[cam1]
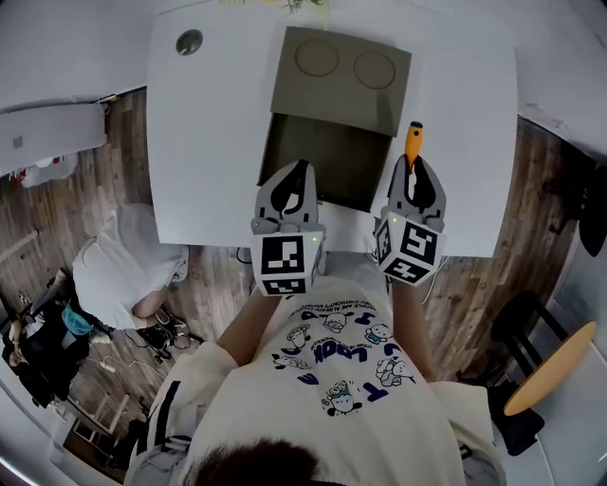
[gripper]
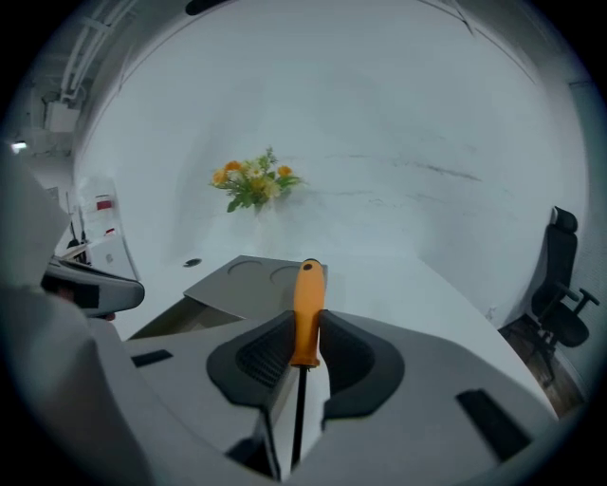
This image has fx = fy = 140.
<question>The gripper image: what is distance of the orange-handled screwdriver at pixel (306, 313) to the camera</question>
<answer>~108 mm</answer>
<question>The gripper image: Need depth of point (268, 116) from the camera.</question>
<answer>~346 mm</answer>
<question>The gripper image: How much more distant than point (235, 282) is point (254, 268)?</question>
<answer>~47 mm</answer>
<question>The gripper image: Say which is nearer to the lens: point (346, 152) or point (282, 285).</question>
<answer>Point (282, 285)</answer>
